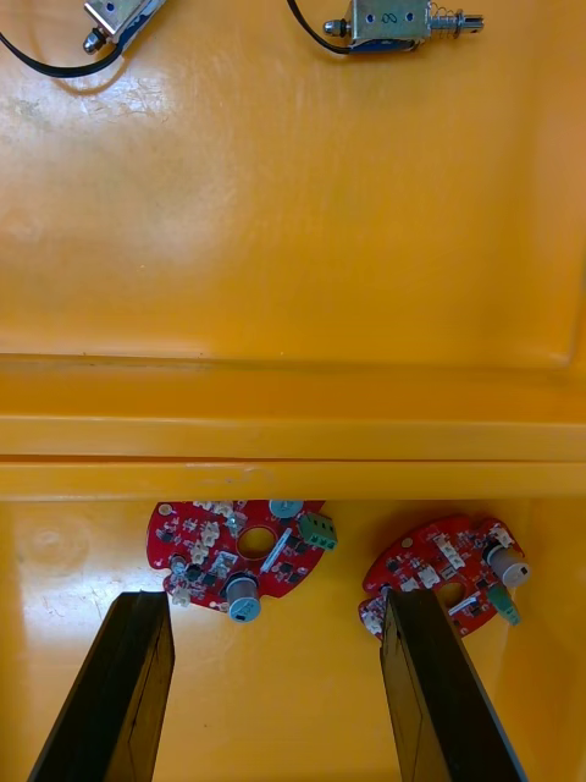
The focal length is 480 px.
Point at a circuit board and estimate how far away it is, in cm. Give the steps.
Position in the image: (200, 552)
Edges: (148, 556), (320, 556)
Span in the image = 320 - 148 = 172 px
Real span ≈ 8.7 cm
Depth = focal length · real span / span in the image = 480 · 8.7 / 172 = 24.3 cm
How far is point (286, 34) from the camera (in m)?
0.190
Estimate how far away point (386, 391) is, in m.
0.198
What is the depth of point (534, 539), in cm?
25.8
